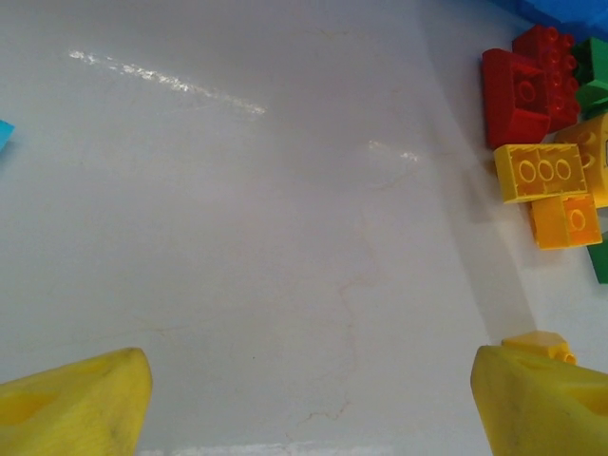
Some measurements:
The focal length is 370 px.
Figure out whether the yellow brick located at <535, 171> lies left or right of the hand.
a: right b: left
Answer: a
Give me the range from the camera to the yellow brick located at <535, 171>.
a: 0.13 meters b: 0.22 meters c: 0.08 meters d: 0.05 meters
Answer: b
